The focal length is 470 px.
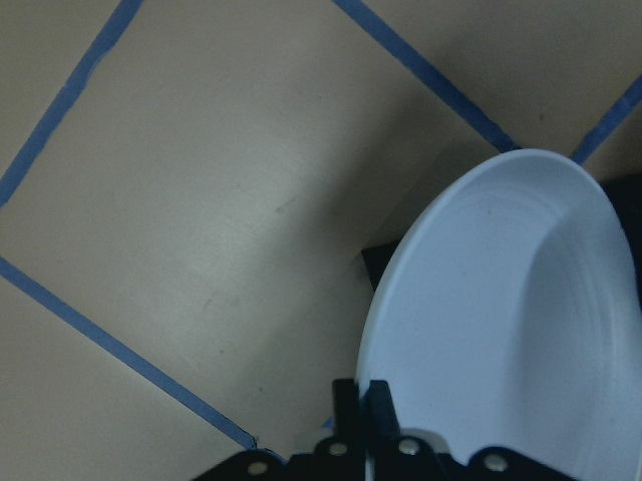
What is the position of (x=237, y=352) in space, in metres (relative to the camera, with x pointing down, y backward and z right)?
(0.066, -0.279, -0.052)

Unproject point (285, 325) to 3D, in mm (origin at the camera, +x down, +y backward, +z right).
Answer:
(49, -276, -23)

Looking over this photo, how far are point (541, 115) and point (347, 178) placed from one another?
0.111 m

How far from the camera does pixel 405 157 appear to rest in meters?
0.257

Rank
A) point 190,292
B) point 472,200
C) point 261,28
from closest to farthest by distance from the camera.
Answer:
1. point 472,200
2. point 261,28
3. point 190,292

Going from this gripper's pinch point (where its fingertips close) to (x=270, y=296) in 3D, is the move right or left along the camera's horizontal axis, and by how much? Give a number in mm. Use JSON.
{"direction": "left", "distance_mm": 44}

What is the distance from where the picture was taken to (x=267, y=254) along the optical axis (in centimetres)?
26.7

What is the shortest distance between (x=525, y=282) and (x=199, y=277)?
181 millimetres

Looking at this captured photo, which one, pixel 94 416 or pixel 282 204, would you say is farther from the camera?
pixel 94 416

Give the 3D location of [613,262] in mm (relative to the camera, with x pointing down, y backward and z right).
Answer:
(11, -256, 159)

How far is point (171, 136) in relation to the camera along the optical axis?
9.99 inches

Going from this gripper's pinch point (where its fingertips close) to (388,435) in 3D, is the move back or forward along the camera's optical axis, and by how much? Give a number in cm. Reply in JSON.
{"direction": "back", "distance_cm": 3.8}

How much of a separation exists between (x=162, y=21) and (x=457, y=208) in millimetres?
179

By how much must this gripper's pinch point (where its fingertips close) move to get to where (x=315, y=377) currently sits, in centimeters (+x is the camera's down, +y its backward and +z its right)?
(2.5, -12.2, -1.7)

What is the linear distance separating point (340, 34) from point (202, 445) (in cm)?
25.6

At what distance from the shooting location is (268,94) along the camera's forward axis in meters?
0.250

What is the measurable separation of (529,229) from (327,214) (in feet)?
0.351

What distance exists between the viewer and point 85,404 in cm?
28.5

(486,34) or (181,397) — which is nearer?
(486,34)

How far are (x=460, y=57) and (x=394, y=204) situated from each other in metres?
0.085

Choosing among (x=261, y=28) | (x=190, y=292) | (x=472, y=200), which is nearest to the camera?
(x=472, y=200)

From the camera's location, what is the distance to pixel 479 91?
251 mm

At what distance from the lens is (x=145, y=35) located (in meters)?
0.243

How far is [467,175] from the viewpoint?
0.203 metres

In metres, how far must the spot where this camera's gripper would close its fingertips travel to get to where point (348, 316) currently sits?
0.115

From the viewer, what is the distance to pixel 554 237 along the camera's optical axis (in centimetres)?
24.9

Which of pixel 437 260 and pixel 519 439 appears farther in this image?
pixel 519 439
